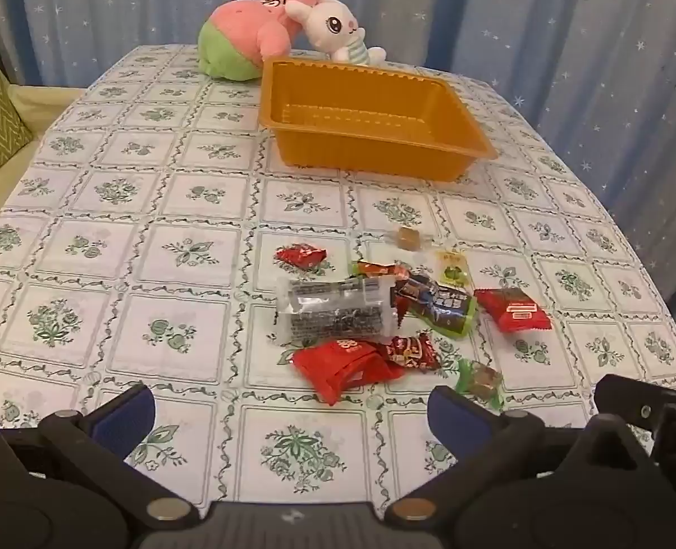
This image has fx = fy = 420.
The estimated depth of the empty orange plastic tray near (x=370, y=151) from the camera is 44 cm.
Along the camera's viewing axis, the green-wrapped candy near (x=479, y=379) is 30 cm out.
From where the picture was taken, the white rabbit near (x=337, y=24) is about 59 cm away.
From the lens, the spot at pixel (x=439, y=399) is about 13 cm away.
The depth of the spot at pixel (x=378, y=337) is 29 cm.
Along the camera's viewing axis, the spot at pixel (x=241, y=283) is 34 cm out.
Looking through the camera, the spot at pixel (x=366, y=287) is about 29 cm away.
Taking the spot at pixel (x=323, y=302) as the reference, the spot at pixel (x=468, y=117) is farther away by 21 cm.
